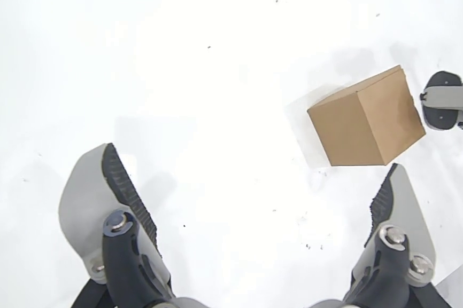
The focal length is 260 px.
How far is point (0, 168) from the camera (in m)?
0.18
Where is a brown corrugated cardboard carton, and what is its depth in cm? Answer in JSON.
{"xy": [368, 122], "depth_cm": 24.7}
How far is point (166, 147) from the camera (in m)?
0.24
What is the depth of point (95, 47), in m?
0.21
